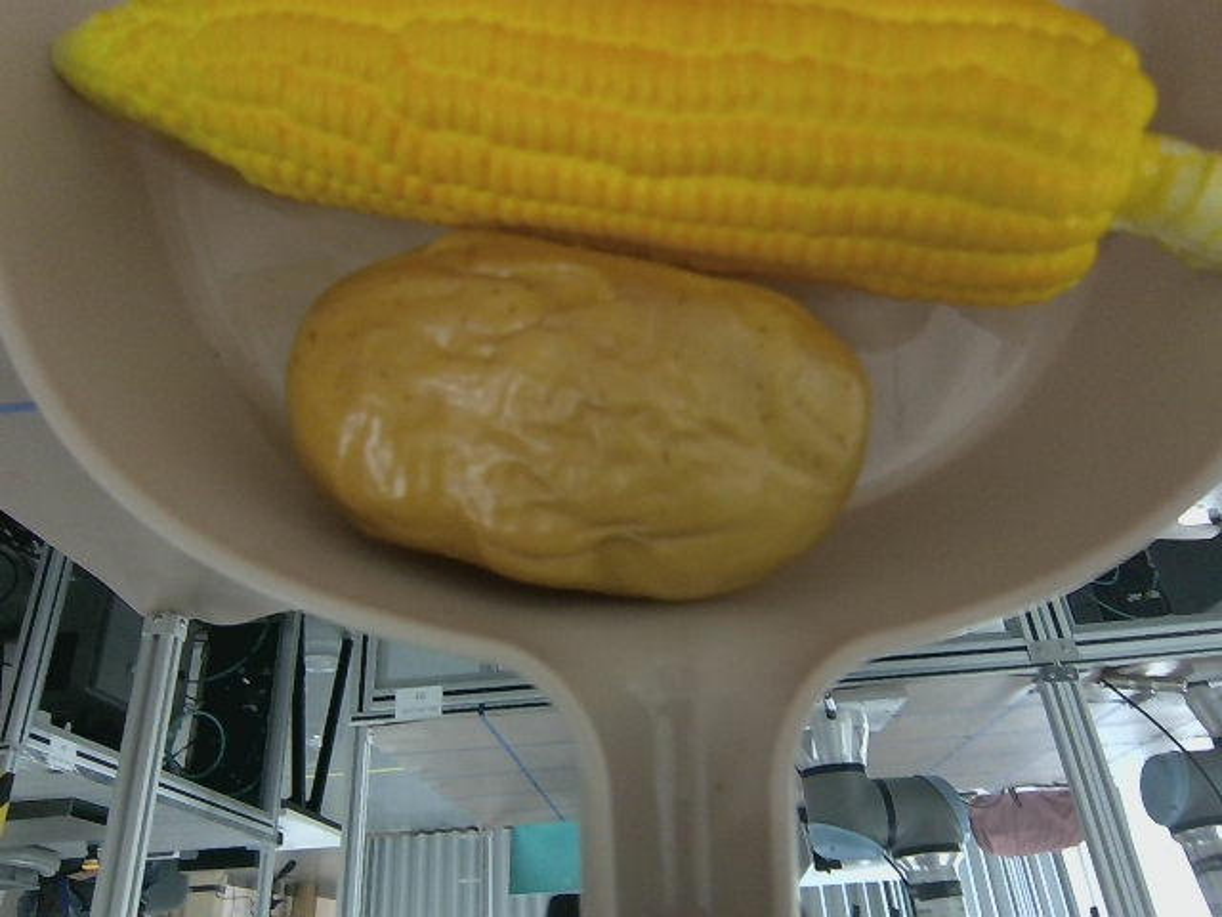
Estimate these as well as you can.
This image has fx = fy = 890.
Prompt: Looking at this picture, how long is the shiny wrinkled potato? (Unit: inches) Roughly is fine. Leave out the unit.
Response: 3

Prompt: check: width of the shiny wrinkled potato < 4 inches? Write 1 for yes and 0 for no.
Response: 1

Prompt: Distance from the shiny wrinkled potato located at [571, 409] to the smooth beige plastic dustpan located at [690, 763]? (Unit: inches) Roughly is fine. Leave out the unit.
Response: 2

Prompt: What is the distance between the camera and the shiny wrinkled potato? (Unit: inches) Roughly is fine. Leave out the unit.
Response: 4

